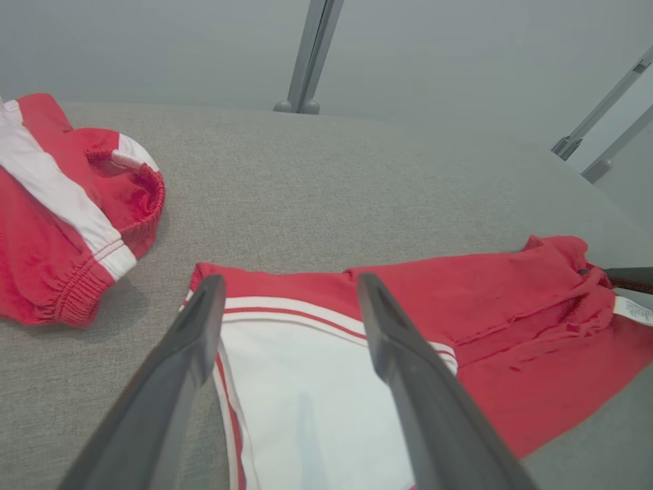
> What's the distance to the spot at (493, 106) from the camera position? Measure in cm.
Around 98.4 cm.
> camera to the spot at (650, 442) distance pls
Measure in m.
About 0.287 m.
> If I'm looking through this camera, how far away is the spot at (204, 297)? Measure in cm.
Looks like 9.2 cm.
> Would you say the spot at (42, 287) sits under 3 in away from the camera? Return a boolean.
False
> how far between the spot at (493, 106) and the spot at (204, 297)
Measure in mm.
1105 mm or so.
